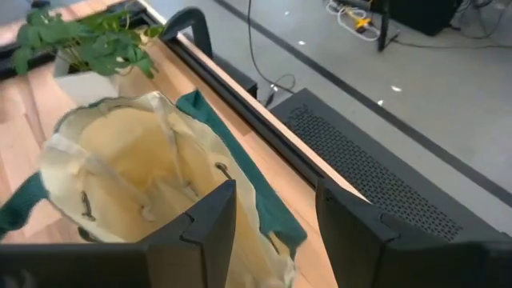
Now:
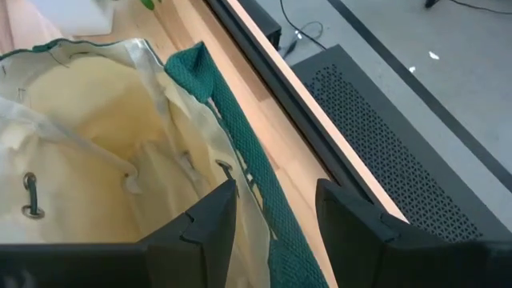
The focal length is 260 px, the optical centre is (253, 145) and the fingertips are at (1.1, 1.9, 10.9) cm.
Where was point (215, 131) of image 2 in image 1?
[213, 139]
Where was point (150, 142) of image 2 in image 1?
[161, 176]
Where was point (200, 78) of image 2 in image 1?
[199, 110]
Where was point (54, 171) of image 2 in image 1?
[96, 196]
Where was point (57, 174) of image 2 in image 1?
[98, 198]
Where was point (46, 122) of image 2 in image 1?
[91, 158]
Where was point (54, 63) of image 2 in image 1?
[99, 115]
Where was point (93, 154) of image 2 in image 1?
[120, 185]
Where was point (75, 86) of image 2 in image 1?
[108, 132]
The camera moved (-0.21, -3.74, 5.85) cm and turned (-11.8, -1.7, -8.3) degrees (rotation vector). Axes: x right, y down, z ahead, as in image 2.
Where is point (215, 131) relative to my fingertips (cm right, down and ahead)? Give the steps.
Match in image 1: (213, 139)
Lens distortion: small
Without the rotation = (213, 139) rotated by (11.8, 1.7, 8.3) degrees = (225, 79)
Disparity in y = 79 - 131 = -52 px
Pixels from centre = 79 - 145 = -66 px
Depth = (focal length * move down - pixels from centre * move ahead) / disparity = (260 * (-3.74) - (-66) * 5.85) / (-52) = (-972.4 - (-386.1)) / (-52) = -586.3 / (-52) = 11.3 cm
Right of the camera = (x - centre x) * depth / focal length = (215 - 253) * 11.3 / 260 = -1.7 cm
Down from the camera = (y - centre y) * depth / focal length = (131 - 145) * 11.3 / 260 = -0.6 cm
Offset = (right, down, depth) - fingertips = (-1.7, -0.6, 11.3) - (1.1, 1.9, 10.9) = (-2.8, -2.5, 0.4) cm
If I closed now, would that point be between the fingertips? no
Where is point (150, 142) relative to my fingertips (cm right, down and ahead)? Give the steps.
Match in image 1: (161, 176)
Lens distortion: small
Without the rotation = (161, 176) rotated by (11.8, 1.7, 8.3) degrees = (170, 109)
Disparity in y = 109 - 142 = -33 px
Pixels from centre = 109 - 145 = -36 px
Depth = (focal length * move down - pixels from centre * move ahead) / disparity = (260 * (-3.74) - (-36) * 5.85) / (-33) = (-972.4 - (-210.6)) / (-33) = -761.8 / (-33) = 23.1 cm
Right of the camera = (x - centre x) * depth / focal length = (150 - 253) * 23.1 / 260 = -9.2 cm
Down from the camera = (y - centre y) * depth / focal length = (142 - 145) * 23.1 / 260 = -0.3 cm
Offset = (right, down, depth) - fingertips = (-9.2, -0.3, 23.1) - (1.1, 1.9, 10.9) = (-10.3, -2.2, 12.2) cm
If I closed now, would that point be between the fingertips? no
